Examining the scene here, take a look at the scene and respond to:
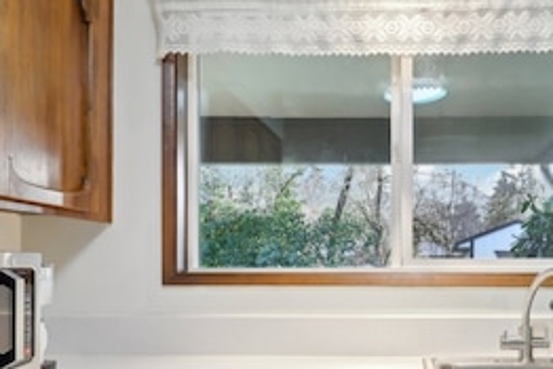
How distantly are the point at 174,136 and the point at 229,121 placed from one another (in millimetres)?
186

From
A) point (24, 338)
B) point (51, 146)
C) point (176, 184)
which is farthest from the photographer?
point (176, 184)

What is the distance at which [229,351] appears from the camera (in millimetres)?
2037

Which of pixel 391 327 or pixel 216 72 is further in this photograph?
pixel 216 72

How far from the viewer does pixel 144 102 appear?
2.26 metres

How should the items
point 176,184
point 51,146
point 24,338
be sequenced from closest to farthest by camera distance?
point 24,338 → point 51,146 → point 176,184

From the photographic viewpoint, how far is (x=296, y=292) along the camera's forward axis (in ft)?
6.80

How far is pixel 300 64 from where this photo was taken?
223 centimetres

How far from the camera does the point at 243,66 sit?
2281 mm

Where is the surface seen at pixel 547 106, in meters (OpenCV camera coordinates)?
(0.90, -0.26, 2.04)

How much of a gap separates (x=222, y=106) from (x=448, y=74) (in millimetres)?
766

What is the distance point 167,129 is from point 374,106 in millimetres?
683

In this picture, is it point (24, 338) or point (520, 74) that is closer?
point (24, 338)

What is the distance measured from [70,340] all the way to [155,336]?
28 cm

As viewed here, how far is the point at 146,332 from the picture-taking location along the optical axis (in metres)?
2.11

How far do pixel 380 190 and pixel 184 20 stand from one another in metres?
0.82

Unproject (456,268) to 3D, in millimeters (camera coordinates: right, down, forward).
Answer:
(590, 273, 2005)

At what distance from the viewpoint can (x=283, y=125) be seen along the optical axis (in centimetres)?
223

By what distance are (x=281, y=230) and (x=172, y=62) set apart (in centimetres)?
65

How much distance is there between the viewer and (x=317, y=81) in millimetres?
2217

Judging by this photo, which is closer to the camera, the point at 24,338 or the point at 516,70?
the point at 24,338

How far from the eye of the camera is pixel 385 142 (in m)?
2.15

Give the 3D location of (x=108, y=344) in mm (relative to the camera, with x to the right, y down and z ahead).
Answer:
(-523, 523, 2135)
